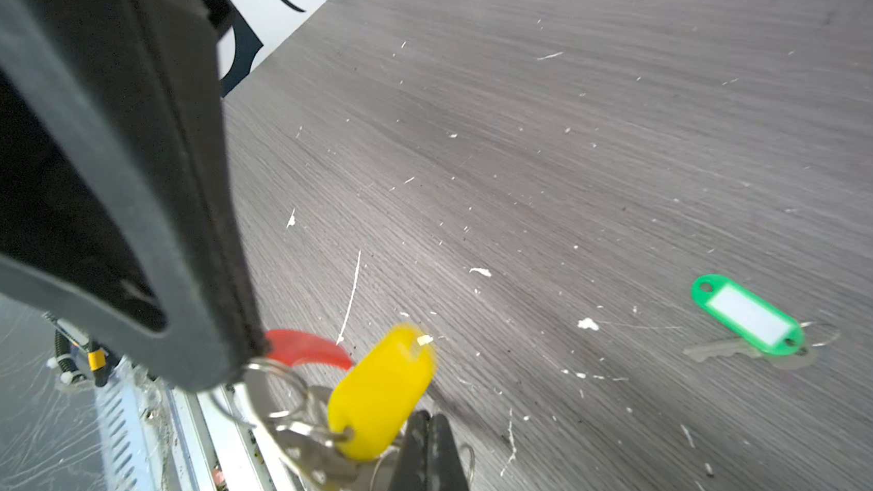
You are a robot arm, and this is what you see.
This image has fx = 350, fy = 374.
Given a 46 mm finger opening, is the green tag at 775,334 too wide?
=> no
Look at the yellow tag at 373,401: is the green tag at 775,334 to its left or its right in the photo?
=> right
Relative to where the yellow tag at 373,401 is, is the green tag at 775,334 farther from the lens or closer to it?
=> farther
